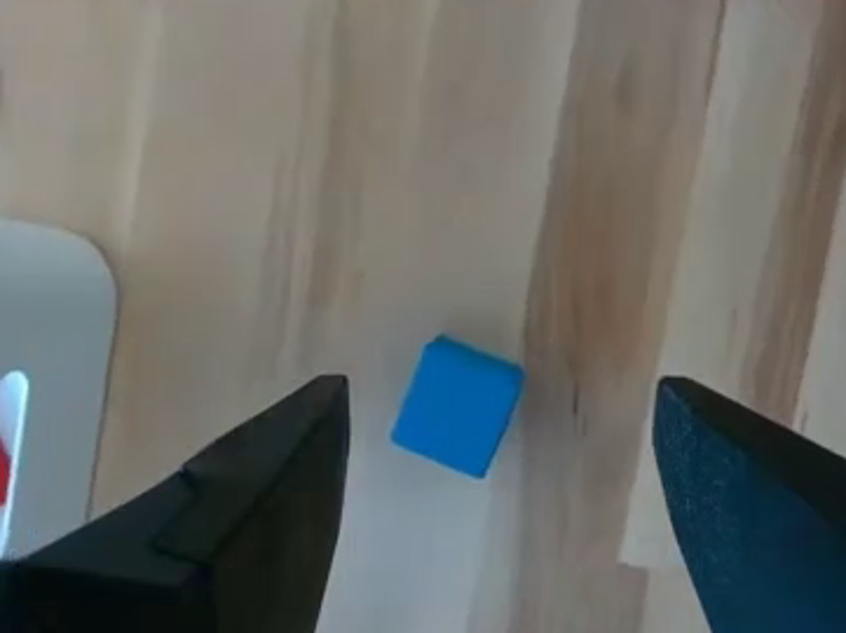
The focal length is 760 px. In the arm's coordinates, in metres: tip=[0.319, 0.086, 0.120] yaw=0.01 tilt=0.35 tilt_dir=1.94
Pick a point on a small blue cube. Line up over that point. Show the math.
Small blue cube: at (469, 383)
Going straight down, the gripper lands at: (534, 335)
Error right in the image ≈ -0.018 m
Error up in the image ≈ -0.011 m
Image right, in the arm's axes = (cos(yaw), sin(yaw)) = (cos(0.01), sin(0.01)) = (1.000, 0.010)
Image up, in the arm's axes = (-sin(yaw), cos(yaw)) = (-0.010, 1.000)
Move = error right × image right + error up × image up = -0.018 × (1.000, 0.010) + (-0.011) × (-0.010, 1.000) = (-0.018, -0.011) m
New position = tip + move = (0.319, 0.086) + (-0.018, -0.011) = (0.301, 0.075) m
Distance to move = √((-0.018)² + (-0.011)²) = 0.021 m
Lined up before moving (within 0.02 m)? 0.021 ≥ 0.02, so no
